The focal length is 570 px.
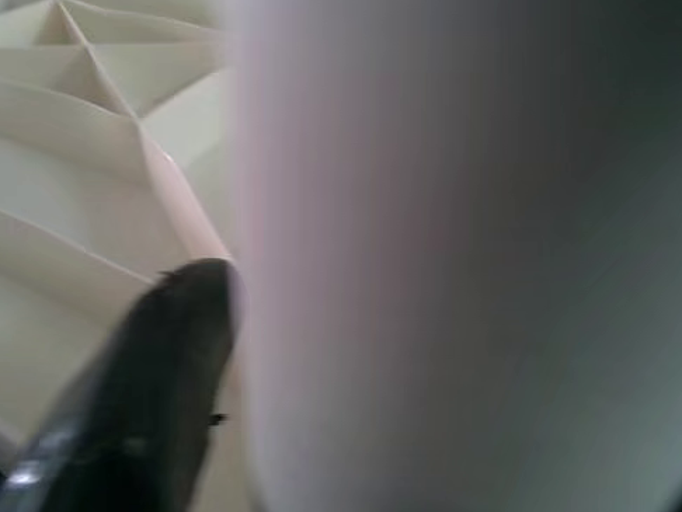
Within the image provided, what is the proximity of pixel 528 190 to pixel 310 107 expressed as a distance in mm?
27

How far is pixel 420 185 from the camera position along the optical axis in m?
0.060

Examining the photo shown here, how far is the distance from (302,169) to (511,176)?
0.085 ft

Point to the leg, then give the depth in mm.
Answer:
[449, 244], 61 mm

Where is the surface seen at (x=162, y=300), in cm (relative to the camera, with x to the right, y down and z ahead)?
(-2.3, 0.6, 7.3)

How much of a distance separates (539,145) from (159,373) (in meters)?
0.048

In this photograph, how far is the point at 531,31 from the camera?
0.051 metres

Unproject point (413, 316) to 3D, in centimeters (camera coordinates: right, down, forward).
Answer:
(0.8, 0.7, 6.6)

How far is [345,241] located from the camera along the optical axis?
2.68 inches

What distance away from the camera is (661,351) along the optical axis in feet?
0.214

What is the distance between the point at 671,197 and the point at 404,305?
29 mm

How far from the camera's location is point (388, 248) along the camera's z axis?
65 millimetres

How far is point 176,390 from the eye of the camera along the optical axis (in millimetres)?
66

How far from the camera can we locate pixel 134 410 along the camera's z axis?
61mm

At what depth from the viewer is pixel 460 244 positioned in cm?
6.0
